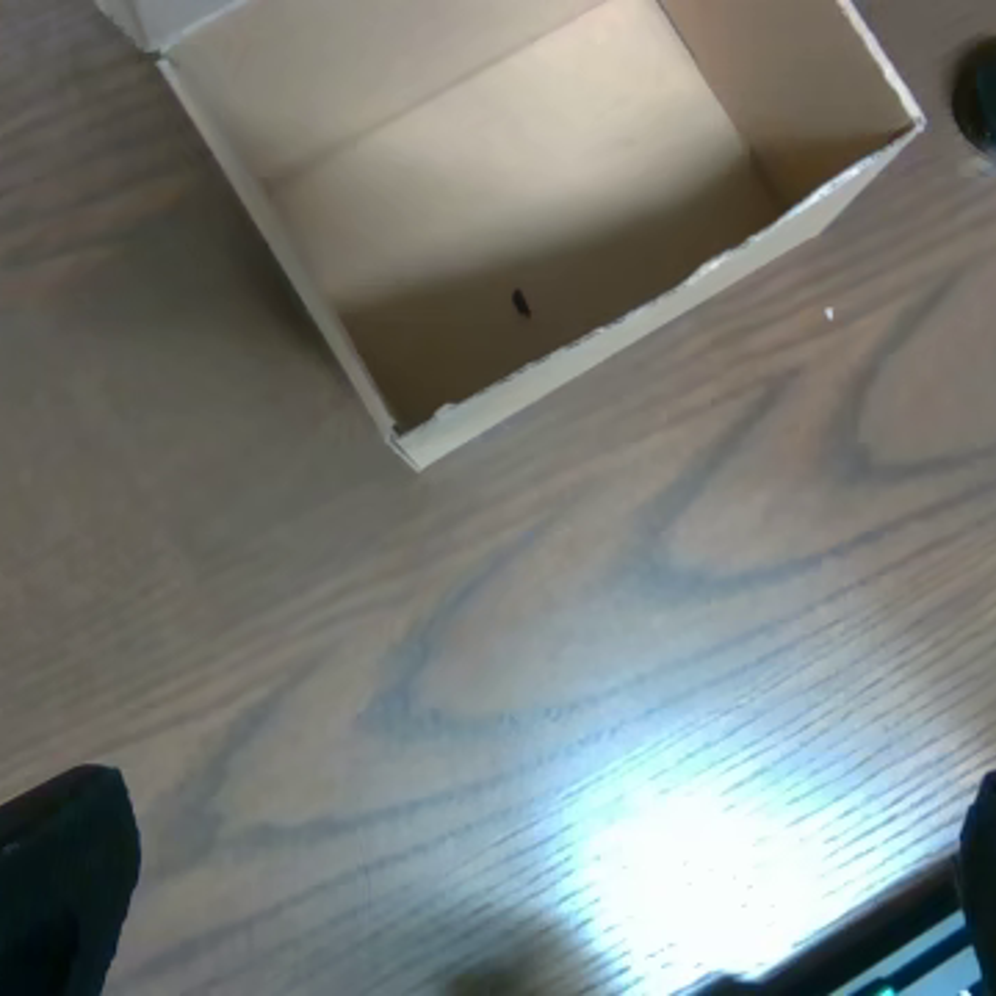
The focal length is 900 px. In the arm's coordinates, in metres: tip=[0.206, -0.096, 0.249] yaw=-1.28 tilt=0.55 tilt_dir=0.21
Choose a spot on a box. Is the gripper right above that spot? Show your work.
Box: pixel (524, 167)
Going straight down, the gripper lands at: (502, 647)
Offset right in the picture ~ 0.005 m
Offset up in the picture ~ 0.196 m
Picture right, in the arm's axes = (cos(yaw), sin(yaw)) = (cos(-1.28), sin(-1.28)) = (0.287, -0.958)
Picture up, in the arm's axes = (-sin(yaw), cos(yaw)) = (0.958, 0.287)
Move = offset right * picture right + offset up * picture up = 0.005 * (0.287, -0.958) + 0.196 * (0.958, 0.287) = (0.189, 0.051) m
Goal = tip + move = (0.206, -0.096) + (0.189, 0.051) = (0.395, -0.045) m
Length of the move = sqrt(0.189**2 + 0.051**2) = 0.196 m
Lined up (within 0.02 m)? 0.196 >= 0.02, so no
